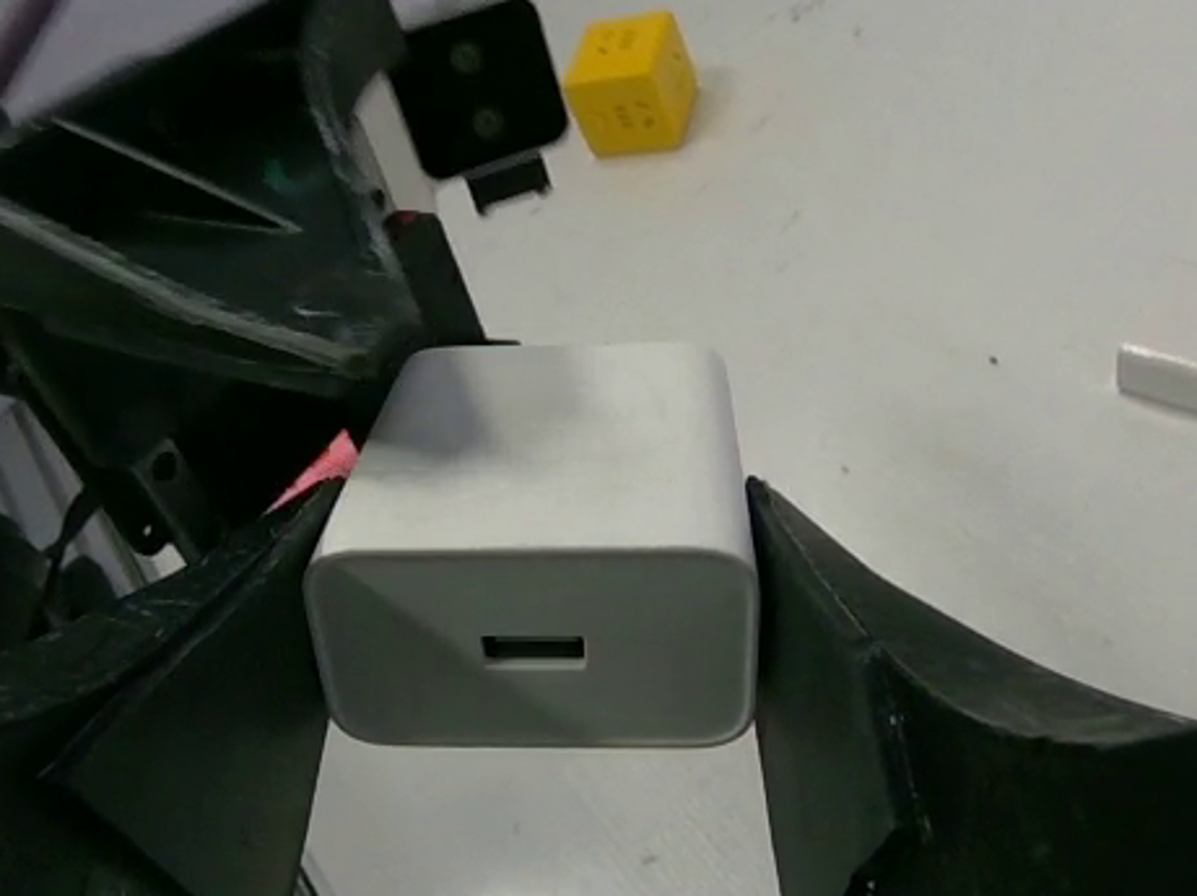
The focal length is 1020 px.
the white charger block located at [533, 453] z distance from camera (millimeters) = 132
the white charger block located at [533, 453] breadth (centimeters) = 4.9
